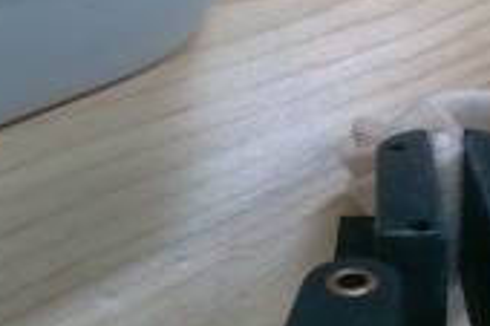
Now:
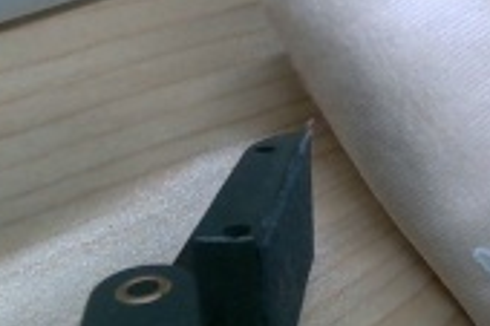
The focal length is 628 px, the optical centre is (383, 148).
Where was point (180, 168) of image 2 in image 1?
[129, 270]
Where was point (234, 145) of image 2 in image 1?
[176, 245]
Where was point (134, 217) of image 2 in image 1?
[91, 319]
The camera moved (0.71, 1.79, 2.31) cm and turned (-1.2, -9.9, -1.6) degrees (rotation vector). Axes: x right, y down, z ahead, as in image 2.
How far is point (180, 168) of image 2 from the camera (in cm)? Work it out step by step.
Same point in image 1: (129, 270)
Lens distortion: small
With the camera's turn undone = (129, 270) rotated by (1.2, 9.9, 1.6) degrees = (246, 245)
Parallax in y = 245 - 168 = 77 px
Pixels from centre = 245 - 148 = 97 px
Depth = (focal length · move down - pixels from centre · move ahead) / parallax = (628 · 1.79 - 97 · 2.31) / 77 = (1124.12 - 224.07) / 77 = 900.05 / 77 = 11.7 cm
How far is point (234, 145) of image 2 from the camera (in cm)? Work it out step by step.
Same point in image 1: (176, 245)
Lens distortion: small
With the camera's turn undone = (176, 245) rotated by (1.2, 9.9, 1.6) degrees = (289, 224)
Parallax in y = 224 - 145 = 79 px
Pixels from centre = 224 - 148 = 76 px
Depth = (focal length · move down - pixels from centre · move ahead) / parallax = (628 · 1.79 - 76 · 2.31) / 79 = (1124.12 - 175.56) / 79 = 948.56 / 79 = 12.0 cm
